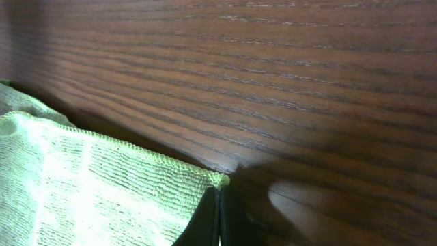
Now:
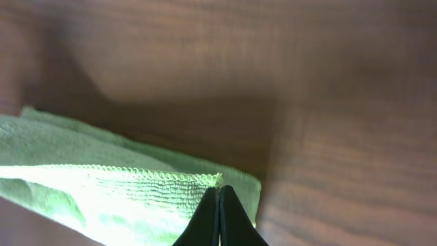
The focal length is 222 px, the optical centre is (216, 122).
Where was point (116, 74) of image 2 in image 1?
[80, 39]
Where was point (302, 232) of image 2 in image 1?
out of view
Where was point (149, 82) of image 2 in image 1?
[116, 49]
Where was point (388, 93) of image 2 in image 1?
out of view
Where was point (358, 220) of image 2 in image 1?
out of view
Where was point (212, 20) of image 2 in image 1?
out of view
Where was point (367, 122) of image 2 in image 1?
out of view
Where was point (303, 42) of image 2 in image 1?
out of view
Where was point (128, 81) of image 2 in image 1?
[92, 49]
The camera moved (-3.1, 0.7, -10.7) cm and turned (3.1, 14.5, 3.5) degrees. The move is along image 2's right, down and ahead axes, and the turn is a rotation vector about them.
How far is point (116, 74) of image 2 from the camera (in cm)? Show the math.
Match in image 1: (80, 39)
Lens distortion: small
With the camera's turn undone = (80, 39) rotated by (-3.1, -14.5, -3.5) degrees = (-16, 47)
Parallax in x = -16 − 116 = -132 px
Pixels from centre = -16 − 216 = -232 px
Depth = (focal length × move right − pixels from centre × move ahead) ÷ parallax = (222 × (-3.1) − (-232) × (-10.7)) ÷ (-132) = (-688.2 − 2482.4) ÷ (-132) = -3170.6 ÷ (-132) = 24.0 cm
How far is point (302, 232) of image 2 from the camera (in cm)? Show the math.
Match in image 1: out of view, so can't triangulate
Depth ≈ 18.7 cm
